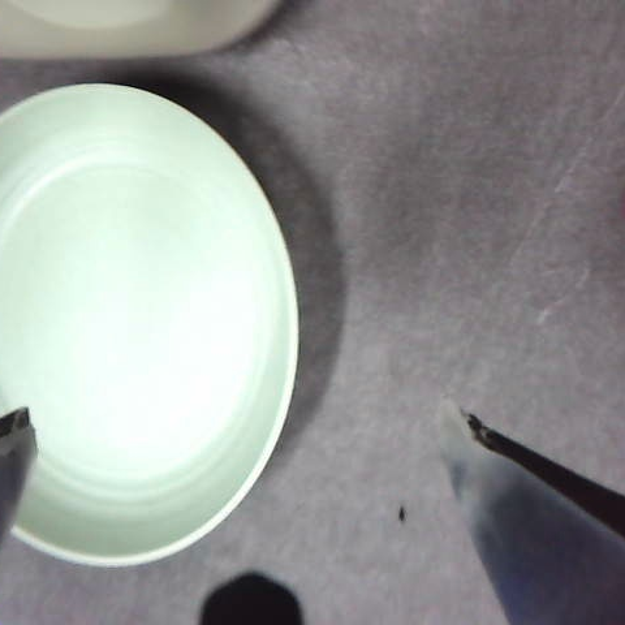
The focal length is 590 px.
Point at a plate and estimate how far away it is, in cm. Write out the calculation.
Location: (95, 320)
Edges: (103, 85), (103, 565)
Size in the image = 565 - 85 = 480 px
Actual size ≈ 19.8 cm
Depth = focal length * actual size / size in the image = 590 * 19.8 / 480 = 24.3 cm
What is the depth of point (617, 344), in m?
0.193
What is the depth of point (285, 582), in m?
0.243
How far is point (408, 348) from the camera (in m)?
0.219
